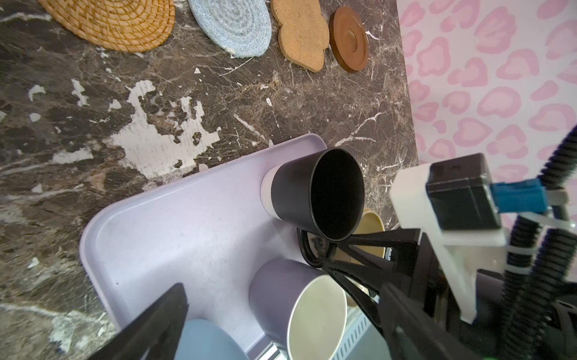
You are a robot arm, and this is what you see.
[INFO] the black mug left-right relation to gripper: right
[INFO] the grey-blue round coaster at x=235, y=21 left-right relation to gripper: left
[INFO] the brown rimmed disc at x=349, y=44 left-right relation to gripper: right
